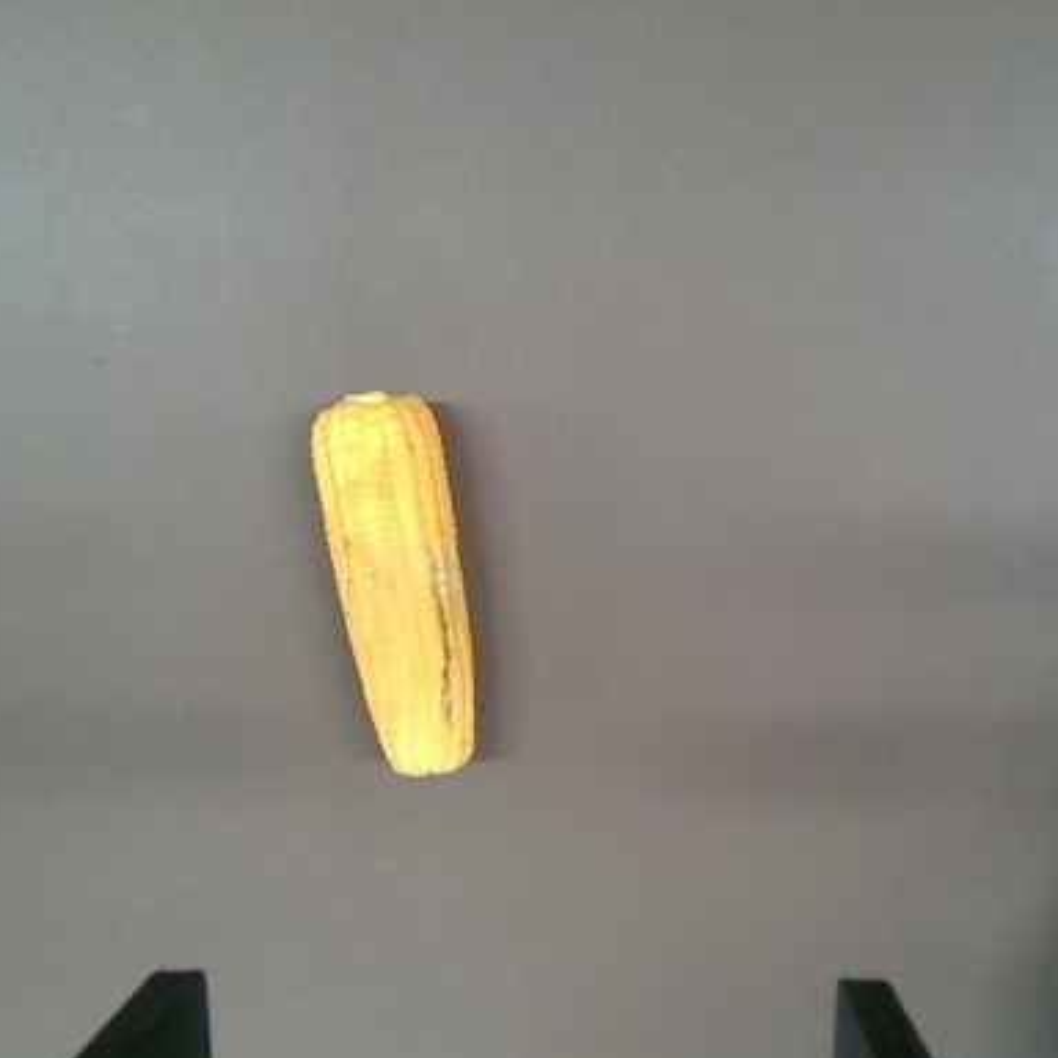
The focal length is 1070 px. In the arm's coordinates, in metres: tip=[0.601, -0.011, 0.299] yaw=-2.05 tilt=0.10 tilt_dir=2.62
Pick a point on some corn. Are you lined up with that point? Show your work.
Corn: pixel (378, 444)
Where the gripper would land: (572, 606)
Error right in the image: about -0.069 m
Error up in the image: about 0.071 m
Image right, in the arm's axes = (cos(yaw), sin(yaw)) = (cos(-2.05), sin(-2.05)) = (-0.461, -0.887)
Image up, in the arm's axes = (-sin(yaw), cos(yaw)) = (0.887, -0.461)
Move = error right * image right + error up * image up = -0.069 * (-0.461, -0.887) + 0.071 * (0.887, -0.461) = (0.095, 0.028) m
Target = tip + move = (0.601, -0.011) + (0.095, 0.028) = (0.696, 0.017) m
Length of the move = sqrt(0.095^2 + 0.028^2) = 0.099 m
Lined up (within 0.02 m)? 0.099 >= 0.02, so no
